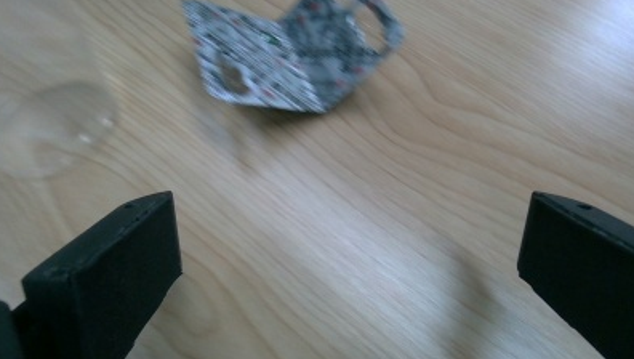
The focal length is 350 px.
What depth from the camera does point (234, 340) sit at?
99mm

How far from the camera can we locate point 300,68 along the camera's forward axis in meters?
0.143

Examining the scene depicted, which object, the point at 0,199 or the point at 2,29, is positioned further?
the point at 2,29

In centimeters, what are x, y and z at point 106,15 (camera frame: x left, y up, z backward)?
(10.1, 7.9, -16.6)

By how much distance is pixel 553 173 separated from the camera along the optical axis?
0.124 meters

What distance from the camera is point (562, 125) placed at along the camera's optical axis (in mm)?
134

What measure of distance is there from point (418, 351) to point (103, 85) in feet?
0.507

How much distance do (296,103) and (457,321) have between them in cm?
8.9

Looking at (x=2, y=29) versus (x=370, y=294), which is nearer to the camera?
(x=370, y=294)

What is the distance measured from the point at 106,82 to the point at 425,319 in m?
0.152

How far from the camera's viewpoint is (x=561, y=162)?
0.126m

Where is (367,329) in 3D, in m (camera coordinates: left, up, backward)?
(-0.015, -0.044, -0.101)

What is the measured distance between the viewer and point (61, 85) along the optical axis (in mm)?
144

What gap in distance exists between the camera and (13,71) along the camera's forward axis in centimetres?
14.8

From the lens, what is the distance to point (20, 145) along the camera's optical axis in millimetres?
130

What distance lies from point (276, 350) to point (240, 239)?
1.39 inches

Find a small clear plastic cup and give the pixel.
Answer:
(45, 127)

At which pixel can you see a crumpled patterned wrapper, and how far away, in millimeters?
[293, 52], 147 millimeters

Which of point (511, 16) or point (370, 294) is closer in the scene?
point (370, 294)
